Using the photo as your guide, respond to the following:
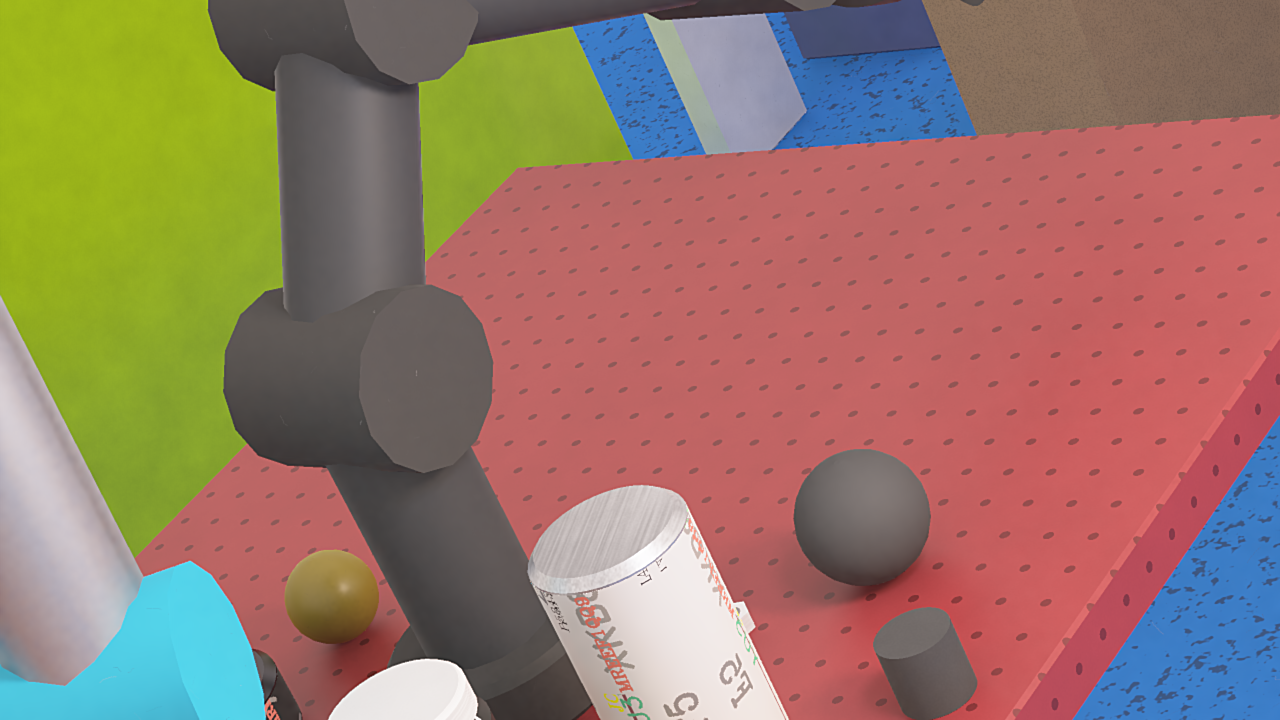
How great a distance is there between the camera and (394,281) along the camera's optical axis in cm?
142.7

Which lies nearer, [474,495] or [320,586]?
[474,495]

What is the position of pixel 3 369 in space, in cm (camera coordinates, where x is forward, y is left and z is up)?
(126.6, 22.6, -0.3)

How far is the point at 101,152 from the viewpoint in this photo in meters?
3.008

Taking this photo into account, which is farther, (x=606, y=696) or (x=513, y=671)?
(x=513, y=671)

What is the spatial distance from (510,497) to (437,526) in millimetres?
224

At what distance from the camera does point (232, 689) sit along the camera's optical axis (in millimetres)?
1329

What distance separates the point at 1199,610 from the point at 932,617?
120.9 cm

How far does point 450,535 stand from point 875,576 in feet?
0.574

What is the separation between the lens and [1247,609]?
2.534 meters

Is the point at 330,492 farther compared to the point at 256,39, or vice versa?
the point at 330,492

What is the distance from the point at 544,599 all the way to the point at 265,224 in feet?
6.040

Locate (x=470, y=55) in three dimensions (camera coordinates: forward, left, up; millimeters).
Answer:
(3362, 160, 287)

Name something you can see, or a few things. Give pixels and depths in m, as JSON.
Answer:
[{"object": "ball", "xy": [331, 596], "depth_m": 1.596}]

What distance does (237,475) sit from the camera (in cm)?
181.5

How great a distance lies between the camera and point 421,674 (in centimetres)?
135.5

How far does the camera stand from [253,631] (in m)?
1.666

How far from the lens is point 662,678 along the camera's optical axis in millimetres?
1347
